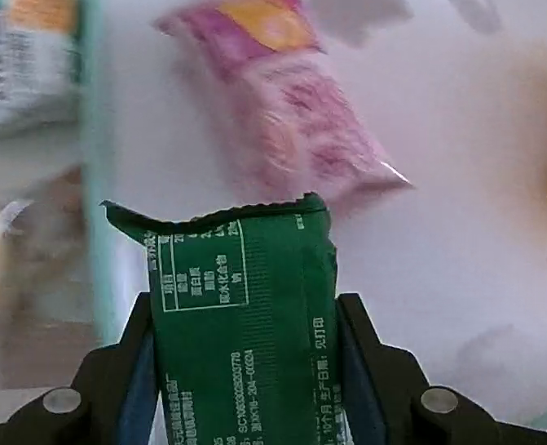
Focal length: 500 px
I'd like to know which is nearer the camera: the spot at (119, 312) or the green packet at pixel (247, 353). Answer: green packet at pixel (247, 353)
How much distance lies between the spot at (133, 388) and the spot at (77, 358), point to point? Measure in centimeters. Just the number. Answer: 10.5
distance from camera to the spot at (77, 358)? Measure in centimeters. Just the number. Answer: 17.7
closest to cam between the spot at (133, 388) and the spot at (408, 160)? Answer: spot at (133, 388)
